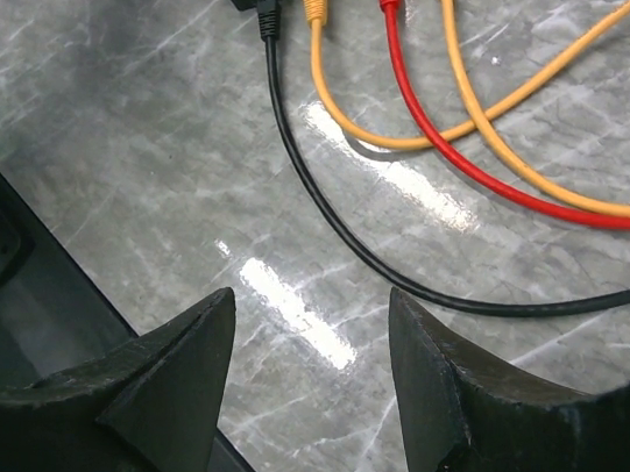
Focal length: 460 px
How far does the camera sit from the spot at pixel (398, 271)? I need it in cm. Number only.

24.0

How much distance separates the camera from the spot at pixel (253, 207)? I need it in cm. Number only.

27.5

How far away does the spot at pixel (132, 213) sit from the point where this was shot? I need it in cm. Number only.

30.2

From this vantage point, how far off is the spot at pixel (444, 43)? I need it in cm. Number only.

25.5

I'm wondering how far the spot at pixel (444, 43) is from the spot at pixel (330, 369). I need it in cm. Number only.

19.0

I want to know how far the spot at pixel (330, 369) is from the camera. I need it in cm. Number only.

24.3

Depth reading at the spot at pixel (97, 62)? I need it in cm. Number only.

33.6

